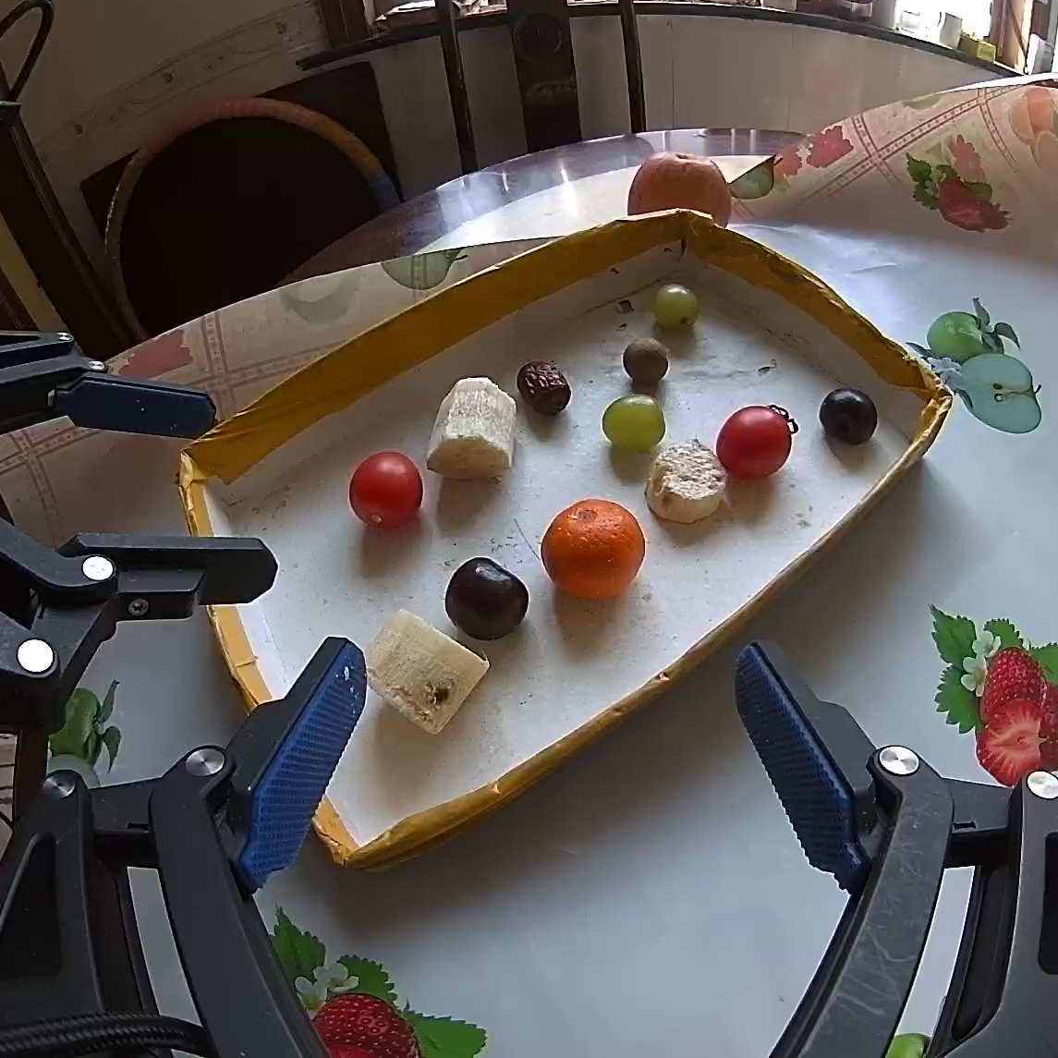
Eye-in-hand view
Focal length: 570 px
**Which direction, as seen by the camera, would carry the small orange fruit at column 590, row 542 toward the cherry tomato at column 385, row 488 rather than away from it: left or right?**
left

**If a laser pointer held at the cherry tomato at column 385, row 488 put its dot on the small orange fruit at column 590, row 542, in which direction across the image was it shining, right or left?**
right

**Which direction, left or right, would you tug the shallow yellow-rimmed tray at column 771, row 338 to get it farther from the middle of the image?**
right

